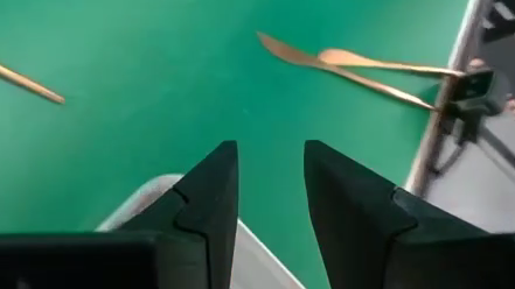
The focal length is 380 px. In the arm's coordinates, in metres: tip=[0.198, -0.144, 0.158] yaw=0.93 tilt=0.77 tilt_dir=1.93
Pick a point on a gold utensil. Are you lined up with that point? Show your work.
Gold utensil: pixel (286, 53)
Going straight down, the gripper lands at: (136, 183)
Error right in the image ≈ 0.124 m
Error up in the image ≈ 0.116 m
Image right, in the arm's axes = (cos(yaw), sin(yaw)) = (cos(0.93), sin(0.93)) = (0.598, 0.802)
Image up, in the arm's axes = (-sin(yaw), cos(yaw)) = (-0.802, 0.598)
Move = error right * image right + error up * image up = 0.124 * (0.598, 0.802) + 0.116 * (-0.802, 0.598) = (-0.019, 0.169) m
New position = tip + move = (0.198, -0.144) + (-0.019, 0.169) = (0.179, 0.025) m
Length of the move = sqrt((-0.019)^2 + 0.169^2) = 0.170 m
Lined up (within 0.02 m)? 0.170 >= 0.02, so no
